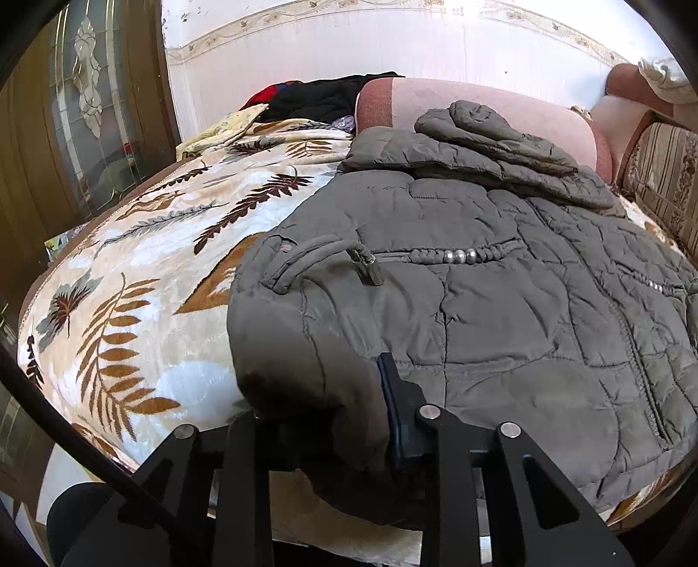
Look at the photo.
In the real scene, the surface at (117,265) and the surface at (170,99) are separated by 1.092 meters, point to point.
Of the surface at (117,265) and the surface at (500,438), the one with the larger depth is the surface at (117,265).
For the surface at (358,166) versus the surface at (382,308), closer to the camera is the surface at (382,308).
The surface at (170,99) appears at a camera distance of 0.763 meters.
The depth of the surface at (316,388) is 0.075 meters.
